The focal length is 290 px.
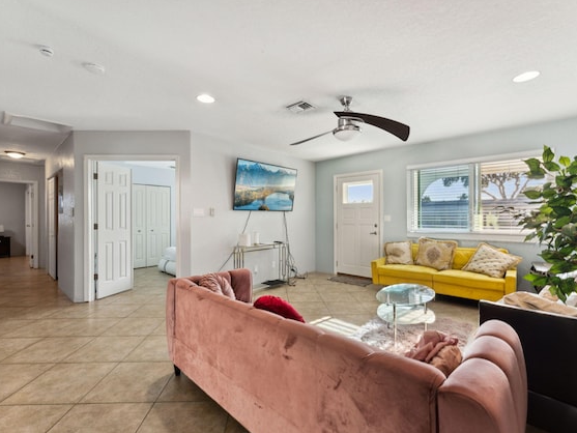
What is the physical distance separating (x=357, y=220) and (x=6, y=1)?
16.9ft

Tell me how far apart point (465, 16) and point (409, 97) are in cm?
123

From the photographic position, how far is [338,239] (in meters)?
5.96

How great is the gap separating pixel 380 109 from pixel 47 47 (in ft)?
10.0

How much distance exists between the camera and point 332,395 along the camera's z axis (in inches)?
42.7

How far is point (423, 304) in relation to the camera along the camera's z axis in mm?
2740

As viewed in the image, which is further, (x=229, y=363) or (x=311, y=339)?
(x=229, y=363)

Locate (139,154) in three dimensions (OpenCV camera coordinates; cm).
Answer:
(-212, -88, 407)

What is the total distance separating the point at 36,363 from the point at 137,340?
76 cm

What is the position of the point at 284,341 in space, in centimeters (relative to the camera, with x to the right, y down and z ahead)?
(-2, 54, 125)

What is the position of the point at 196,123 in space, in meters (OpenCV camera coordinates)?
(-1.23, -1.23, 3.81)

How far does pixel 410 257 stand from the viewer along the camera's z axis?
4625 millimetres

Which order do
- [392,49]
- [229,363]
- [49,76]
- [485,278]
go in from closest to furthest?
[229,363] < [392,49] < [49,76] < [485,278]

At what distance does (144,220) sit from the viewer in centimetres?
692

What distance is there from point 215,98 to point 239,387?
267cm

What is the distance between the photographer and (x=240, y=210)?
479 cm

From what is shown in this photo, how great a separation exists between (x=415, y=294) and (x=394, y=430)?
2305mm

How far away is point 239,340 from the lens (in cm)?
147

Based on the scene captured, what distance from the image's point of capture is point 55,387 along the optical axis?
206cm

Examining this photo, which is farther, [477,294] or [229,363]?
[477,294]

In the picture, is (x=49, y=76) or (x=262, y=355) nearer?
(x=262, y=355)

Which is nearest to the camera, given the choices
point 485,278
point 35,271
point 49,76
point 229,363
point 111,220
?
point 229,363

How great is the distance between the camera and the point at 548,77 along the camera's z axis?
2582 millimetres
